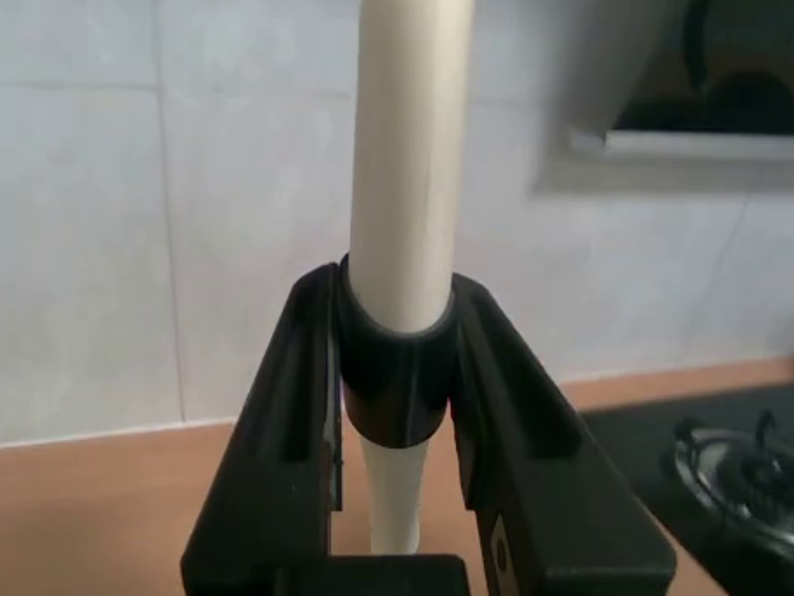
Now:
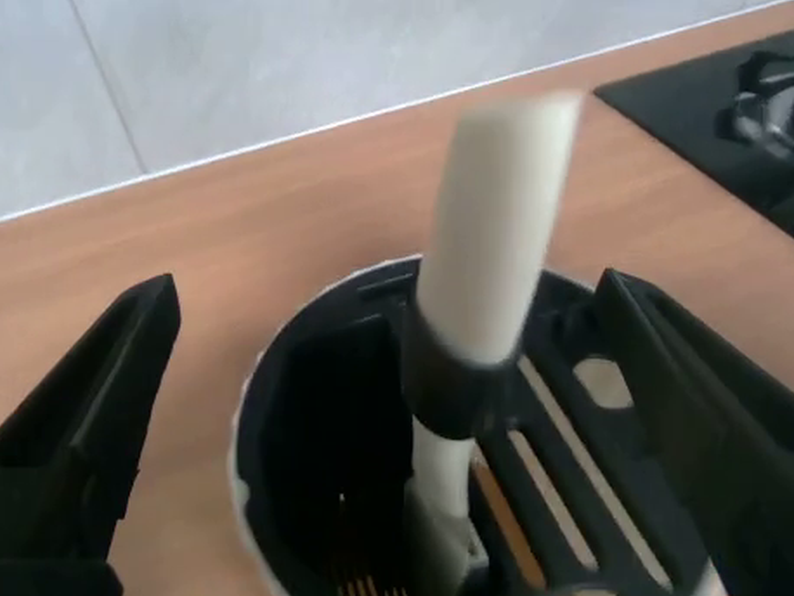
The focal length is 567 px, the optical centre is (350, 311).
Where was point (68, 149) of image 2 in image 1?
[121, 387]
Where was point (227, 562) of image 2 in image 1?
out of view
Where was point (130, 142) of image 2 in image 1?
[174, 389]
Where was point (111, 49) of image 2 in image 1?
[185, 322]
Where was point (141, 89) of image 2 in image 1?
[197, 352]
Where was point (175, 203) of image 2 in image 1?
[201, 451]
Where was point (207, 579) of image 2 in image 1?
out of view
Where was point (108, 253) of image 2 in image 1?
[135, 490]
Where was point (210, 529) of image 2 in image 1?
out of view
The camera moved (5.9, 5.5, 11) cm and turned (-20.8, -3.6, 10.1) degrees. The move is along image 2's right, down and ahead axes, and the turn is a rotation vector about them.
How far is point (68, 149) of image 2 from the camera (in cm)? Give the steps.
In image 1: (121, 387)
Lens distortion: small
With the camera's turn undone = (121, 387) rotated by (20.8, 3.6, -10.1) degrees = (159, 216)
Shift in x = 159 − 68 = 91 px
Pixels from centre = 159 − 350 = -191 px
Depth = (focal length × move right − pixels from centre × move ahead) / shift = (567 × 5.9 − (-191) × 11) / 91 = (3345.3 − (-2101)) / 91 = 5446.3 / 91 = 59.8 cm
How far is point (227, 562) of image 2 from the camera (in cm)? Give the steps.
In image 1: out of view, so can't triangulate
Estimated depth ≈ 34.6 cm
